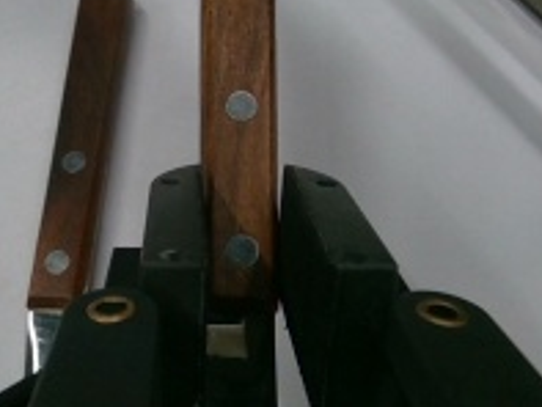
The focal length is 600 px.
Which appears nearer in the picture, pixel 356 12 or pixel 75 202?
pixel 75 202

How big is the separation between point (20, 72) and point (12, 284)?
6.6cm

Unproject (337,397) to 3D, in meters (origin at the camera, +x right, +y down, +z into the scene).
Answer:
(0.008, 0.024, 0.077)

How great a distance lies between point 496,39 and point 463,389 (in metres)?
0.141

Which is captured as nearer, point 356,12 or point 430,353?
point 430,353

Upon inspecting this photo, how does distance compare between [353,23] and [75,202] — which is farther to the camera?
[353,23]

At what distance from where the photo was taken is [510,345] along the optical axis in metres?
0.067

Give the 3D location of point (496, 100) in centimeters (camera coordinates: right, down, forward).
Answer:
(5.9, -2.8, 16.9)

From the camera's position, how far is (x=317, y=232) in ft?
0.265

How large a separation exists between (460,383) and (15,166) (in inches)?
5.15

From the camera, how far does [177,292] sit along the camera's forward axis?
71mm

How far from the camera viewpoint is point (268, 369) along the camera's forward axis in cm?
8.5

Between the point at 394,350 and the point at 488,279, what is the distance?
8.5cm

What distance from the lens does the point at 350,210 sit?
87 millimetres

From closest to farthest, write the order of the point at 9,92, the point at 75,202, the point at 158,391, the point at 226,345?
the point at 158,391, the point at 226,345, the point at 75,202, the point at 9,92

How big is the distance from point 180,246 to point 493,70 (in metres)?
0.128

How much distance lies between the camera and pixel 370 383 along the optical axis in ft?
0.251

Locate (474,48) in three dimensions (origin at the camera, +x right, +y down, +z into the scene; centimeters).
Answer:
(5.6, -4.4, 17.6)

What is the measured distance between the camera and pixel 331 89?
168 millimetres

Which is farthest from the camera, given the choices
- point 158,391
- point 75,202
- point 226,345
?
point 75,202

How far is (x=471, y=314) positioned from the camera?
0.235 feet

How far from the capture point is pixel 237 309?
0.088 meters
